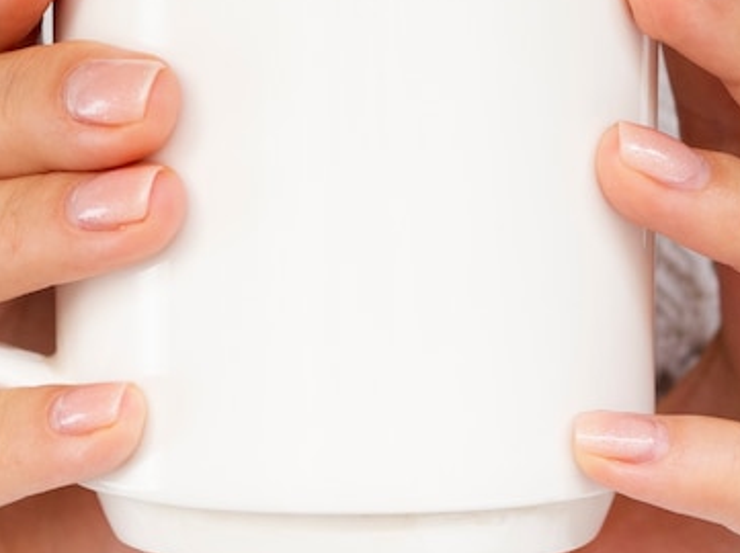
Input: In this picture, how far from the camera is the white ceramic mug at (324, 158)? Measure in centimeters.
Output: Approx. 39.1 centimeters
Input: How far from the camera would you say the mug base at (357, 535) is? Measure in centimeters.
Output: Approx. 40.4 centimeters
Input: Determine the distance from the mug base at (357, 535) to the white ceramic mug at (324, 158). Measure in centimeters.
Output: Approx. 5.4 centimeters
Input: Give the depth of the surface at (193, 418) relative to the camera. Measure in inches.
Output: Approx. 15.9 inches
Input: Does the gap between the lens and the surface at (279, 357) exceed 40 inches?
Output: Nope
